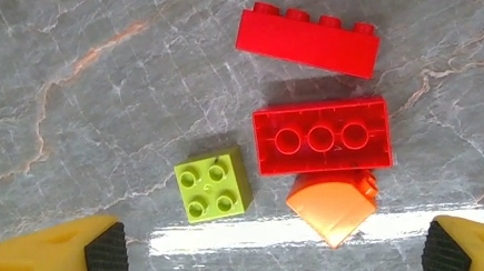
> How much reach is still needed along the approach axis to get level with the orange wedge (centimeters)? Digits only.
8.3
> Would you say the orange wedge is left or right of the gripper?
right
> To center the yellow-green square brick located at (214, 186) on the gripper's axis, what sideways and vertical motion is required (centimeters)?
left 3.0, down 7.7
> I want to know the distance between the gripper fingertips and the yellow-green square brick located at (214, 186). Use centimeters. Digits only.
13.5
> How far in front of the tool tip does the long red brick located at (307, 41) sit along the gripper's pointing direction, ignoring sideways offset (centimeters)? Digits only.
11.4
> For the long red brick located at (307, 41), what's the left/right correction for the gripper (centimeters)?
right 1.5
